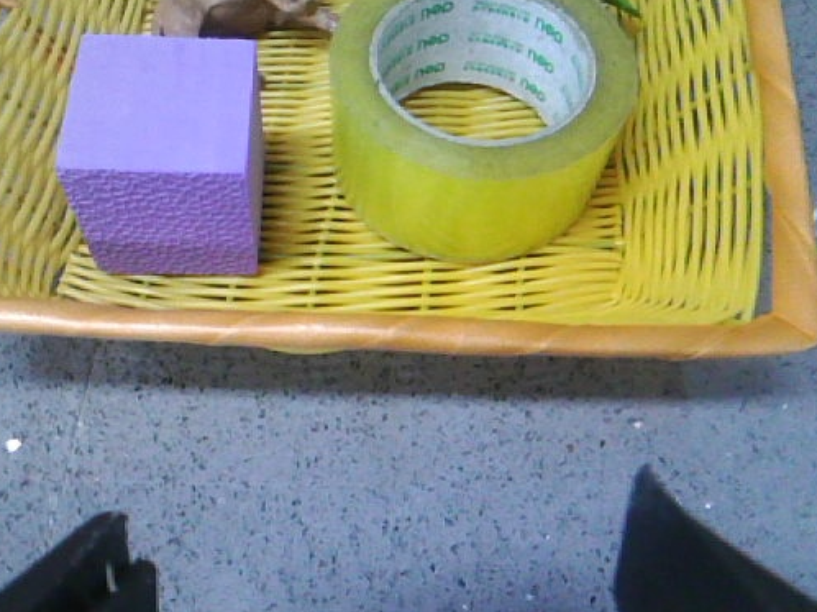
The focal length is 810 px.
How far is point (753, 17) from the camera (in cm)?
28.8
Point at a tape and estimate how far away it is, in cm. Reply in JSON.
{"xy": [486, 110], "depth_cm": 35.1}
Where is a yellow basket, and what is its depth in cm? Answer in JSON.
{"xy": [338, 322], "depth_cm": 23.4}
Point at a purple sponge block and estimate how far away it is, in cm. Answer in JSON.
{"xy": [161, 153], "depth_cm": 25.5}
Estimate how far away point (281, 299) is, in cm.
30.5
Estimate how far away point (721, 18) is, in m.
0.305
